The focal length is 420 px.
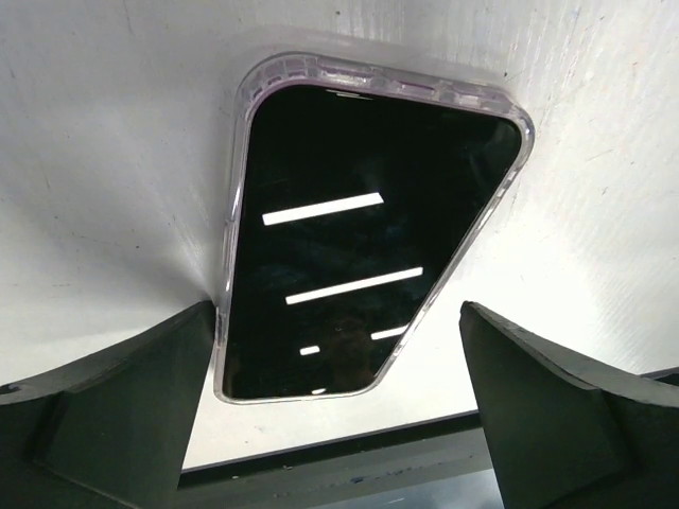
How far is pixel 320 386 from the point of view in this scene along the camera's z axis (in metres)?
0.189

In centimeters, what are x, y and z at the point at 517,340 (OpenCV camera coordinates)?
(4.5, 2.0, 10.7)

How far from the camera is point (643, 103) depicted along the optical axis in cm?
11.4

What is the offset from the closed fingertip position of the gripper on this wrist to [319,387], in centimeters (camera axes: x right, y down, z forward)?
(-0.9, 4.0, 4.0)

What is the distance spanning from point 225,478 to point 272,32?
12.18 inches

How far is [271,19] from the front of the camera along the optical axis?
8.2cm

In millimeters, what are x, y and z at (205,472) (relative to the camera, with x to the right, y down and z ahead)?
(-96, 148, 288)

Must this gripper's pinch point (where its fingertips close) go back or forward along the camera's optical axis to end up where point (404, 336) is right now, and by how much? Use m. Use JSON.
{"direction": "forward", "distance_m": 0.022}

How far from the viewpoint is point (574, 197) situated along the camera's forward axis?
13.9 cm

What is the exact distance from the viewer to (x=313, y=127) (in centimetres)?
9.1

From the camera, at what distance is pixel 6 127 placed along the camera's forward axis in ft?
0.289

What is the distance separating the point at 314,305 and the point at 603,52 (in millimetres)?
107

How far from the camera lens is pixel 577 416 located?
7.7 centimetres

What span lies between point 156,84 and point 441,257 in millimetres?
93

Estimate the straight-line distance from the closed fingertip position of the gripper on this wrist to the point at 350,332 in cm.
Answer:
1.5

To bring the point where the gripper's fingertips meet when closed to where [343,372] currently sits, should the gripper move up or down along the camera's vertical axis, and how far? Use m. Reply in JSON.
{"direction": "down", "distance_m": 0.032}

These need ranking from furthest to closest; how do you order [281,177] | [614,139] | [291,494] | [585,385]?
[291,494], [614,139], [281,177], [585,385]

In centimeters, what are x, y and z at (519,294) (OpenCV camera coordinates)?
(7.7, 1.4, 18.0)

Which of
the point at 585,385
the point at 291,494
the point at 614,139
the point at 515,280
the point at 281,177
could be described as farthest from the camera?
the point at 291,494

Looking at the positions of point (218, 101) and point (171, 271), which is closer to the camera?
point (218, 101)

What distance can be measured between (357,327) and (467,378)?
0.115 metres

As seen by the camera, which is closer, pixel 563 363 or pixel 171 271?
pixel 563 363

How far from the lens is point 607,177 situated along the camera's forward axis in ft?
0.441

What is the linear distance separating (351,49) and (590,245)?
12.7 cm

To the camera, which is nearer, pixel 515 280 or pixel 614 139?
pixel 614 139

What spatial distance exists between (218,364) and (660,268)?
0.649ft

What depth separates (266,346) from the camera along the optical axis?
0.156 meters
